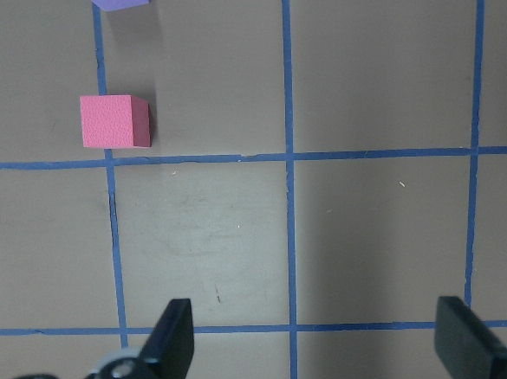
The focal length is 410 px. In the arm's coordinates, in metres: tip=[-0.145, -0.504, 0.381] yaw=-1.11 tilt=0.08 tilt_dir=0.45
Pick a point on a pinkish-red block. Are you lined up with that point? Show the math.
Pinkish-red block: at (114, 120)
Where the gripper would land: (299, 200)
Gap right in the image ≈ -0.213 m
Gap up in the image ≈ 0.104 m
Image right, in the arm's axes = (cos(yaw), sin(yaw)) = (cos(-1.11), sin(-1.11)) = (0.445, -0.896)
Image up, in the arm's axes = (-sin(yaw), cos(yaw)) = (0.896, 0.445)
Move = gap right · image right + gap up · image up = -0.213 · (0.445, -0.896) + 0.104 · (0.896, 0.445) = (-0.002, 0.237) m
New position = tip + move = (-0.145, -0.504) + (-0.002, 0.237) = (-0.147, -0.267) m
Length of the move = √((-0.002)² + 0.237²) = 0.237 m
Lined up (within 0.02 m)? 0.237 ≥ 0.02, so no
